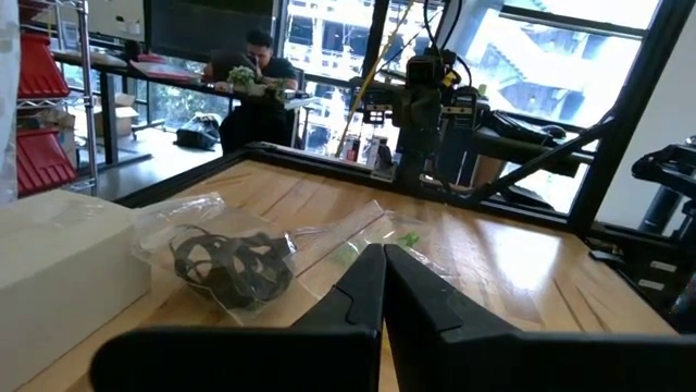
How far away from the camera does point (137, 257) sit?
0.297 meters

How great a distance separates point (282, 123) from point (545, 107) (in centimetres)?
204.0

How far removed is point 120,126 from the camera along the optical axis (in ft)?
11.103

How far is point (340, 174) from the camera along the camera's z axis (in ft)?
2.522

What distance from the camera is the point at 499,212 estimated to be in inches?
30.33

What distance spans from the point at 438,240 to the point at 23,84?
156.3 centimetres

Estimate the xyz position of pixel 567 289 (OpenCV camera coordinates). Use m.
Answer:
(0.313, 0.130, 0.506)

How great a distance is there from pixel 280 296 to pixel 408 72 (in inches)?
16.41

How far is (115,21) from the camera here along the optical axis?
2624mm

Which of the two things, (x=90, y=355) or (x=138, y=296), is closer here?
(x=90, y=355)

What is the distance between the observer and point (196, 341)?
0.035 metres

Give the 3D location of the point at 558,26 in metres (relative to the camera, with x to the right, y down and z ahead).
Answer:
(1.525, -1.272, 2.567)

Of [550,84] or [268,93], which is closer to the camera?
[268,93]

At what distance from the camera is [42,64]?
133.8 cm

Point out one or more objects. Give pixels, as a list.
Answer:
- black bands [234, 267]

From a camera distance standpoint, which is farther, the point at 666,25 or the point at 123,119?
the point at 123,119

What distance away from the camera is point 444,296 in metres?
0.072

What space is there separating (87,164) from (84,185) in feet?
0.757
